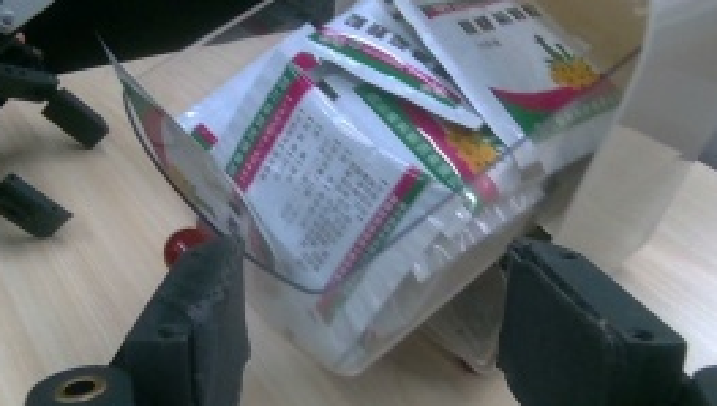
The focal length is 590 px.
I'm trying to tell which is farther from the camera, pixel [249, 377] or pixel [369, 115].
=> pixel [249, 377]
I'm trying to tell which is farther from the camera, the packets at [358, 145] or pixel [693, 322].
=> pixel [693, 322]
I'm trying to tell which is farther from the camera, pixel [573, 216] or pixel [426, 341].
=> pixel [426, 341]
